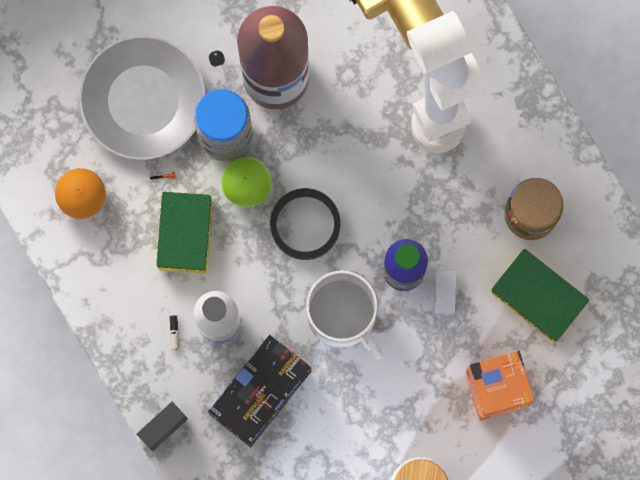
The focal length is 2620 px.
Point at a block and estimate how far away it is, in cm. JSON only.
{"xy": [445, 292], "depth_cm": 341.3}
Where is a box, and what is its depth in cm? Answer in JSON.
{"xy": [162, 426], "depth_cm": 335.1}
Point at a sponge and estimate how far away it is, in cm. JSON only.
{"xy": [184, 232], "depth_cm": 340.6}
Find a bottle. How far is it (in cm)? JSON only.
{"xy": [217, 317], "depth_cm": 325.0}
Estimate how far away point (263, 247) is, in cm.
344.2
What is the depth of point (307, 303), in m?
3.345
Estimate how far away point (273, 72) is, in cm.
323.1
